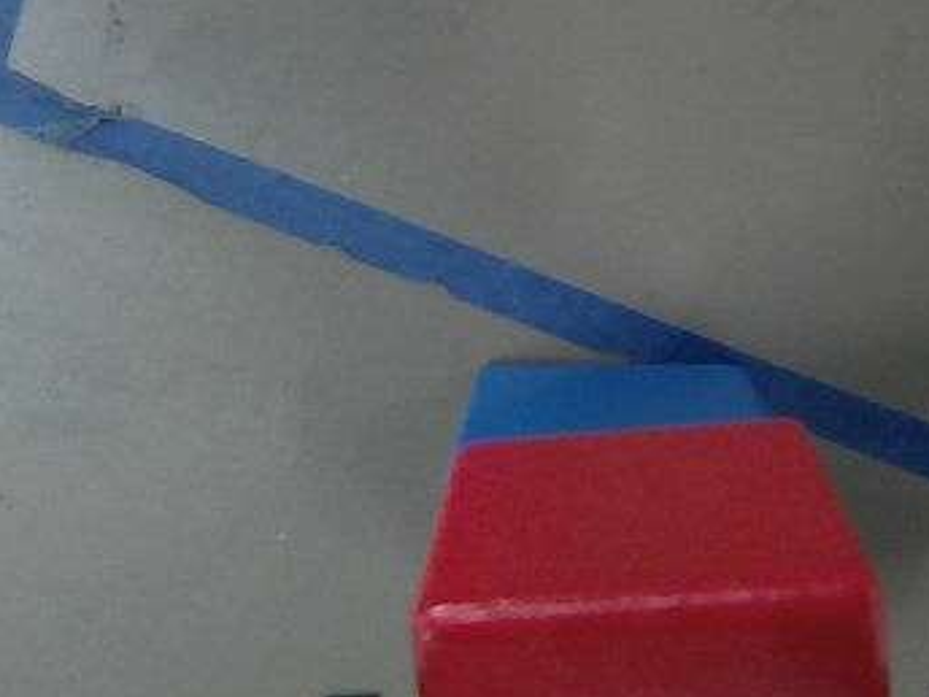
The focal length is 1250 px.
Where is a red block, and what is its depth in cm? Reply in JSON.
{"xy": [654, 652], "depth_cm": 13.1}
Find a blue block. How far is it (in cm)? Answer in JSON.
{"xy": [522, 401], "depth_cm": 20.3}
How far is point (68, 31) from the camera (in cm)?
21.0
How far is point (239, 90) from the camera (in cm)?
21.2
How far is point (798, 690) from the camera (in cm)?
13.2
